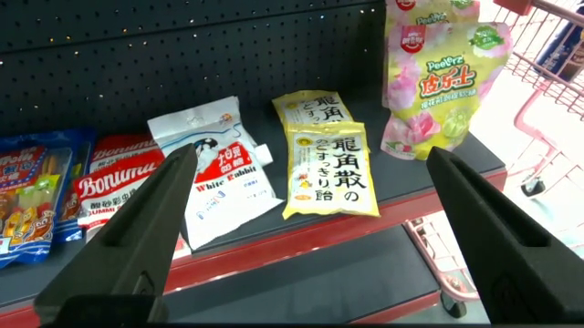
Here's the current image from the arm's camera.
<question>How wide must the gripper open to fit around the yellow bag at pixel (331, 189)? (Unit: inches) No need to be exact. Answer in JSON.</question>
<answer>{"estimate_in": 5}</answer>
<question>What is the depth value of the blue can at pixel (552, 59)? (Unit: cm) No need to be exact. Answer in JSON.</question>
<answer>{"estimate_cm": 48}</answer>
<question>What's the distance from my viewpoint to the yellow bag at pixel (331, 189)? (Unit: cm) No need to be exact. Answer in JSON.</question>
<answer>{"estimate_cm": 43}</answer>
